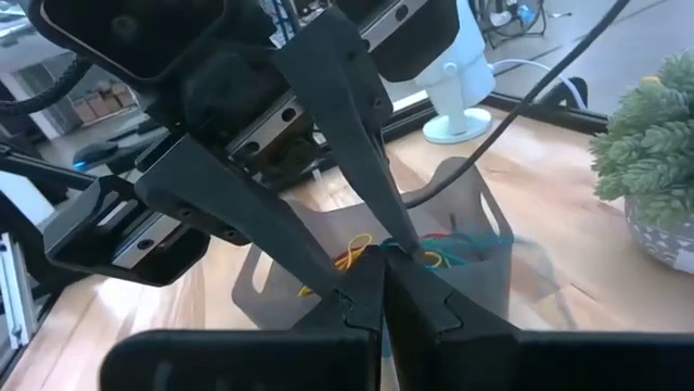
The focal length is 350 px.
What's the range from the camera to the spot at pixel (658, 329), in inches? 8.8 inches
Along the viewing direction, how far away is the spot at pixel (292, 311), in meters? 0.239 meters
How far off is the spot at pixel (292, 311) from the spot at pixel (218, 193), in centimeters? 14.1 centimeters
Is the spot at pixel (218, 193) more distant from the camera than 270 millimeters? no
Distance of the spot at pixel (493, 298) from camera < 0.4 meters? yes
